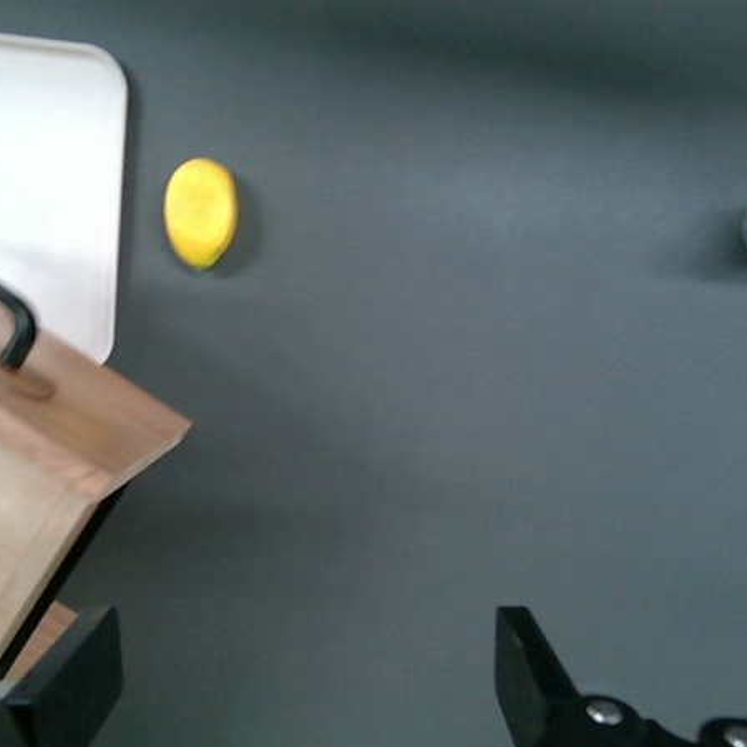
> In order to align with the lemon, should the arm translate left or right?
Left.
> how far r the fingers from the handle at (25, 331)
222 mm.
> In the image seen by the wrist camera, must the arm shift upward or downward to aim at the lemon?
Up.
